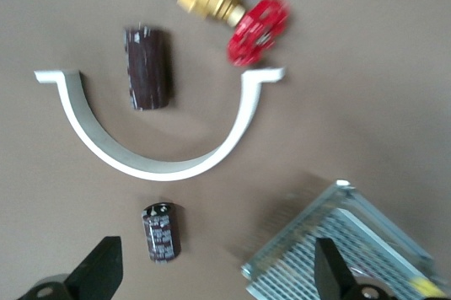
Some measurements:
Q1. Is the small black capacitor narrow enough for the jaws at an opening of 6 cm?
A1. Yep.

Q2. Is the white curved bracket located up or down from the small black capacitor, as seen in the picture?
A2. up

